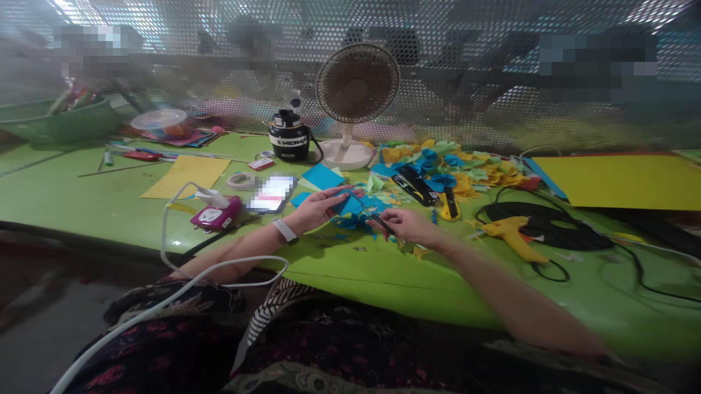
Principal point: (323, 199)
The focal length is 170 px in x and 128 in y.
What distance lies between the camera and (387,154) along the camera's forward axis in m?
0.58

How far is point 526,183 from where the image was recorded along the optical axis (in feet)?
1.54

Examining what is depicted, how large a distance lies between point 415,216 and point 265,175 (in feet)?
1.28

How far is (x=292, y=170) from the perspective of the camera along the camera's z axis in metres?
0.51

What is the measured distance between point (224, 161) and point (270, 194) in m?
0.25

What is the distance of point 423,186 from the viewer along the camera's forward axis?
423 millimetres

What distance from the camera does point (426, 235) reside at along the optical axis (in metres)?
0.25

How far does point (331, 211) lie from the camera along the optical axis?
12.96 inches

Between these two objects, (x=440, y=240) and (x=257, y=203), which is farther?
(x=257, y=203)

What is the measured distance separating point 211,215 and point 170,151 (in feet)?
1.41

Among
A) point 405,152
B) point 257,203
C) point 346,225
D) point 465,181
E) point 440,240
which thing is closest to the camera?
point 440,240

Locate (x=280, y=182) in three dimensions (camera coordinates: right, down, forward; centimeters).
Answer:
(-11.5, -6.0, 45.4)

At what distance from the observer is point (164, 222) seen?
0.22 m

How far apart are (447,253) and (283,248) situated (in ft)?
0.89

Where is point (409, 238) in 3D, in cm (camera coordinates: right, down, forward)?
(13.2, 8.2, 26.3)

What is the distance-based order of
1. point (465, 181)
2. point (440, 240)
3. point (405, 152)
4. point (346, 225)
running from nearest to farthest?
point (440, 240) < point (346, 225) < point (465, 181) < point (405, 152)

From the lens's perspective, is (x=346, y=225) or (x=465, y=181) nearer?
(x=346, y=225)

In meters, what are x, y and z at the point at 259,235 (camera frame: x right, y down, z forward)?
(-0.104, 0.079, 0.274)

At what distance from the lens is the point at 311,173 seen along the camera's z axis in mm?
496

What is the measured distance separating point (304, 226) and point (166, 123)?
2.250 feet

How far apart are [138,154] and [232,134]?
1.008 ft

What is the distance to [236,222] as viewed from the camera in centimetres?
36.4
